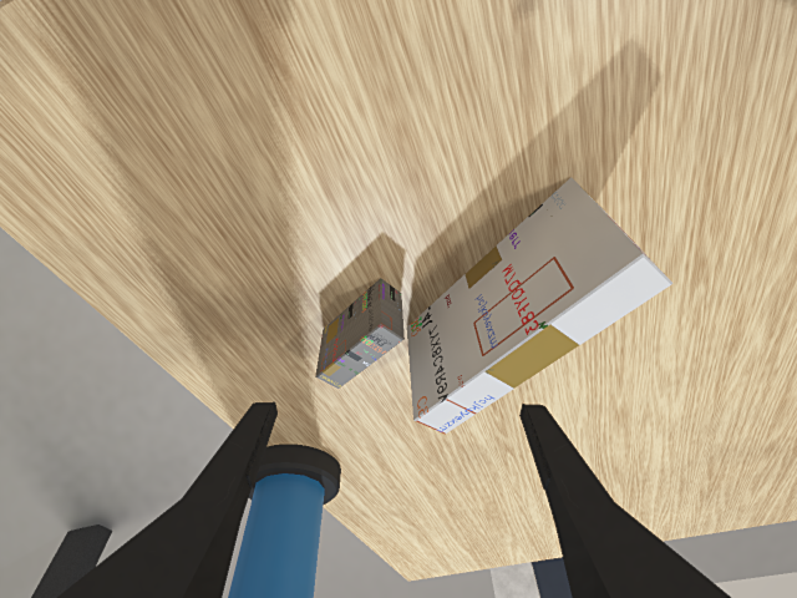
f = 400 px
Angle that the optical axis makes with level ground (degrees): 50
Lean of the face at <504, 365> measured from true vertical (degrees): 89
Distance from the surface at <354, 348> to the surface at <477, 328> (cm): 6.7
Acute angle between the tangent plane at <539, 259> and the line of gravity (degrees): 0
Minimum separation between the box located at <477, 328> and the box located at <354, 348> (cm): 2.1
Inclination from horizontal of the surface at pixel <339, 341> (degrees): 90
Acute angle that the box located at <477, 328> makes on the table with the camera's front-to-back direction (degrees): 41
